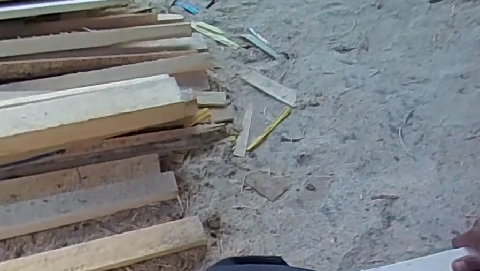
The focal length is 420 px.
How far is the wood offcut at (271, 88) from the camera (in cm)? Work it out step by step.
Opposite edges: (240, 72), (296, 100)
Actual size ≈ 18.4 cm
Size in pixels = √((296 − 240)² + (100 − 72)²) = 63 px
Depth = focal length × actual size ÷ size in pixels = 420 × 18.4 ÷ 63 = 122.7 cm
